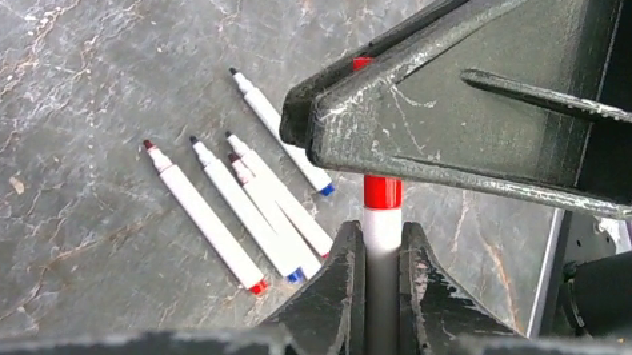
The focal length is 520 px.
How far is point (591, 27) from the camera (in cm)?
12.6
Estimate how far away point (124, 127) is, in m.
0.237
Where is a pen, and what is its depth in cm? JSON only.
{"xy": [196, 207], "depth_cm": 23.9}
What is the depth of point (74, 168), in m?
0.216
